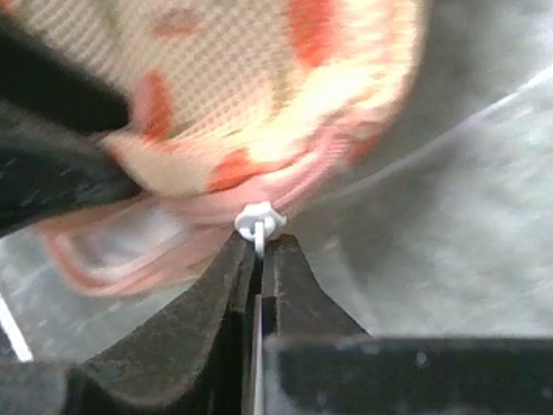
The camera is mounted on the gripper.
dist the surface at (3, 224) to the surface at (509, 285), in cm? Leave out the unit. 12.4
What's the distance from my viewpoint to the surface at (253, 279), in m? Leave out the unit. 0.115
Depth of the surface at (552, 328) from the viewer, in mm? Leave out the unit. 138
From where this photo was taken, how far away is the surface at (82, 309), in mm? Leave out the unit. 223
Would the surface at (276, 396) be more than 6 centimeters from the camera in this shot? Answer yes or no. no
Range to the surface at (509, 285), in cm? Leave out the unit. 14.4
